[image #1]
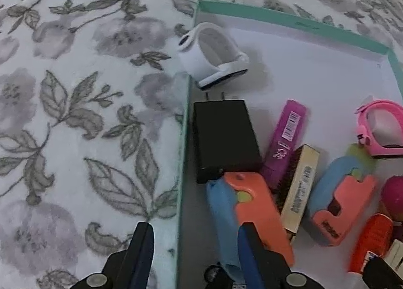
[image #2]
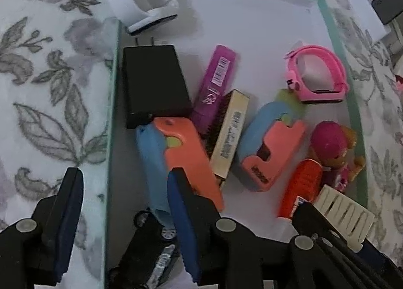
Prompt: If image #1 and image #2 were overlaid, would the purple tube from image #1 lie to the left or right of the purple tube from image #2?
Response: Right

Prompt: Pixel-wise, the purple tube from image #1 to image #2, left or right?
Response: Left

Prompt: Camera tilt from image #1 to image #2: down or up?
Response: Down

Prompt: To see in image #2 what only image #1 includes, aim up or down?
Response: Up

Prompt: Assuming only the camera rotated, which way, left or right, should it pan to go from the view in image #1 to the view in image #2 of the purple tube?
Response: Right

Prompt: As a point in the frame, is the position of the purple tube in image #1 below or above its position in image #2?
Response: Below

